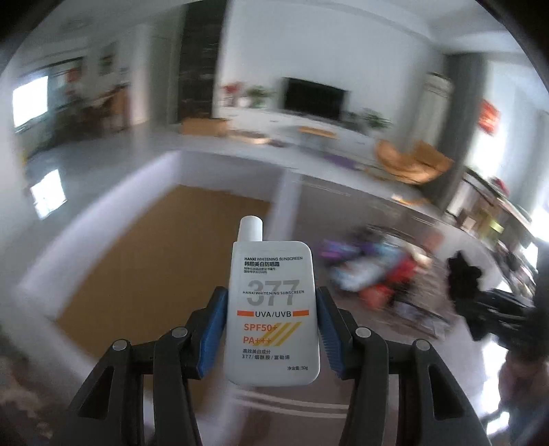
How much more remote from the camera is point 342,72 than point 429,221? 146 cm
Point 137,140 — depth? 240 cm
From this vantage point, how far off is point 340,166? 241 cm
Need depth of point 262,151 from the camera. 242 cm
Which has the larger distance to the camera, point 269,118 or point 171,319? Point 269,118
